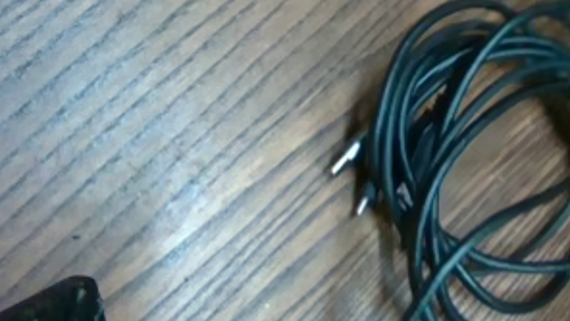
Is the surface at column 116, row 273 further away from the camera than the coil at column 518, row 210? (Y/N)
N

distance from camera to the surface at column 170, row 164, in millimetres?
222

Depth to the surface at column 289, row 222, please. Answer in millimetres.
230

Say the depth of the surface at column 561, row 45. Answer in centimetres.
25.2

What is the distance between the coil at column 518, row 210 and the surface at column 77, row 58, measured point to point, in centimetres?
17.3

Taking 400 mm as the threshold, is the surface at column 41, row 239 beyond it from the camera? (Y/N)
N

